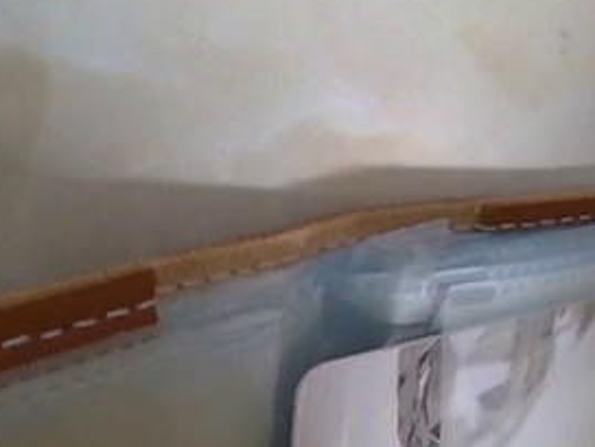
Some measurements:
**If I'm looking through this camera, how far away is the spot at pixel (508, 169)? No need to be exact.**
Approximately 0.10 m

**If I'm looking through this camera, how far away is the spot at pixel (445, 12)? No need to be exact.**
Approximately 0.09 m

**If I'm looking through this camera, how far away is the spot at pixel (127, 134)? No need to be exact.**
Approximately 0.08 m

**If I'm looking through this camera, how far away is the spot at pixel (182, 143)? No need to be exact.**
Approximately 0.08 m

**If I'm looking through this camera, how far away is the spot at pixel (298, 434)? No need to be exact.**
Approximately 0.08 m

**If I'm looking through this camera, how far away is the spot at pixel (488, 410)? No need to be exact.**
Approximately 0.09 m

**distance from camera to the spot at pixel (418, 108)? No need to be exact.**
Approximately 0.09 m

**Give me the direct distance from the spot at pixel (418, 108) to the spot at pixel (182, 143). No need to be exact.**
Approximately 0.03 m

